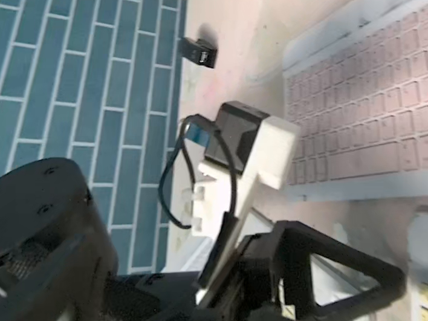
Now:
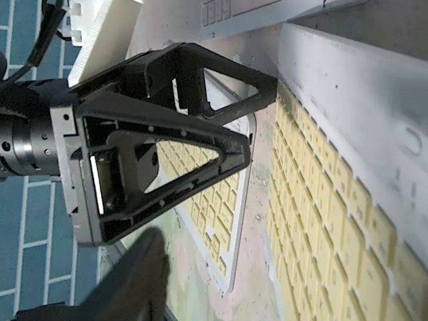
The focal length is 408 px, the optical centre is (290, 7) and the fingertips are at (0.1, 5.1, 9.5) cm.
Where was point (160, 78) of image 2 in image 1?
[278, 273]
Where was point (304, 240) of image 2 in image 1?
out of view
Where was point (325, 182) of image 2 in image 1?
out of view
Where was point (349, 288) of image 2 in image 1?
out of view
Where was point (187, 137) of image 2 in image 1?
out of view
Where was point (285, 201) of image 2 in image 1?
out of view
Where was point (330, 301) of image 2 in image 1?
out of view
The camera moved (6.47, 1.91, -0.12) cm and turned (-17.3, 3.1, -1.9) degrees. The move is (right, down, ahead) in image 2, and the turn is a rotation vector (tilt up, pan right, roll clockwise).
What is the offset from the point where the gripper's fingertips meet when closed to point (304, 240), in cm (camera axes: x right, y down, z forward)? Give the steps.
Same point in image 1: out of view, so can't triangulate
Depth ≈ 16.1 cm
Right of the camera ≈ 0.5 cm
Down from the camera ≈ 8.5 cm
From the fingertips = (right, down, depth) - fingertips = (0.5, 8.5, 16.1) - (0.1, 5.1, 9.5) = (0.4, 3.4, 6.6) cm
If I closed now, would that point be between the fingertips? no
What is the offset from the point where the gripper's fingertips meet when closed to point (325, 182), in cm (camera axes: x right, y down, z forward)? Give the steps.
Same point in image 1: out of view, so can't triangulate
Depth ≈ 14.4 cm
Right of the camera ≈ 1.2 cm
Down from the camera ≈ 5.7 cm
From the fingertips = (right, down, depth) - fingertips = (1.2, 5.7, 14.4) - (0.1, 5.1, 9.5) = (1.1, 0.6, 4.9) cm
If I closed now, would that point be between the fingertips? no
